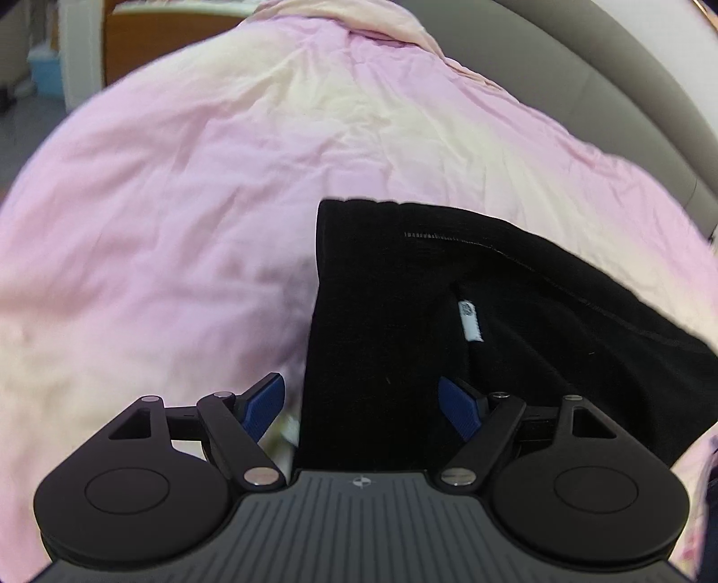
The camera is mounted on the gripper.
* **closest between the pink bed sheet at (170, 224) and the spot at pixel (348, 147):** The pink bed sheet at (170, 224).
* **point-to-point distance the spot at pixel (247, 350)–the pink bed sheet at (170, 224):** 11.9 cm.
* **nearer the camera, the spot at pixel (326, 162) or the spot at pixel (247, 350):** The spot at pixel (247, 350).
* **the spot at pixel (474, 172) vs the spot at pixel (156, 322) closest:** The spot at pixel (156, 322).
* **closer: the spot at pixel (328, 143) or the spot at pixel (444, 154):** The spot at pixel (328, 143).
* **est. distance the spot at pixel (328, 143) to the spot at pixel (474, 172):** 20.0 cm.
